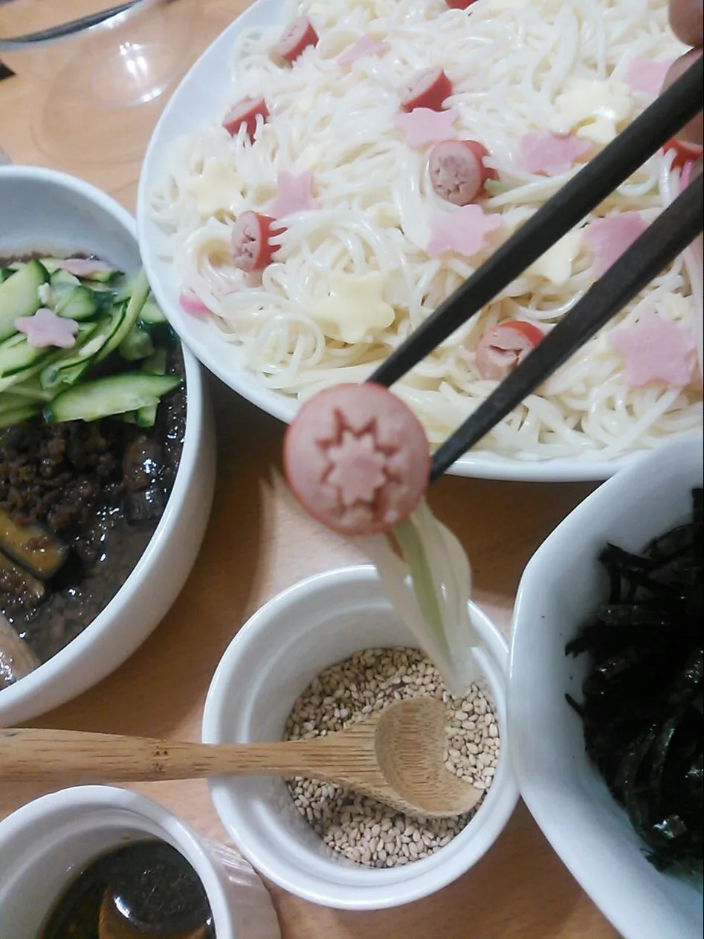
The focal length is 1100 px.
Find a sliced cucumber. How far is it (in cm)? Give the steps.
Pixel: (110, 396)
Edges: (44, 411), (181, 379)
Span in pixels = sqrt((181 - 44)^2 + (411 - 379)^2) = 141 px
Physical span: about 3.9 cm
Distance from the camera = focal length * physical span / span in pixels = 1100 * 3.9 / 141 = 30.4 cm
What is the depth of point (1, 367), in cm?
31.5
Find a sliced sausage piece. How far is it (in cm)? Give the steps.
Pixel: (357, 459)
Edges: (327, 388), (389, 528)
Span in pixels = sqrt((389 - 327)^2 + (528 - 388)^2) = 153 px
Physical span: about 2.3 cm
Distance from the camera = focal length * physical span / span in pixels = 1100 * 2.3 / 153 = 16.5 cm
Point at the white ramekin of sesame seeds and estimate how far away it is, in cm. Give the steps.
Pixel: (327, 692)
Edges: (301, 582), (403, 900)
Span in pixels = sqrt((403 - 301)^2 + (900 - 582)^2) = 334 px
Physical span: about 7.7 cm
Distance from the camera = focal length * physical span / span in pixels = 1100 * 7.7 / 334 = 25.4 cm
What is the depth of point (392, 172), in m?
0.305
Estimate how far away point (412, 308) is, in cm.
28.3
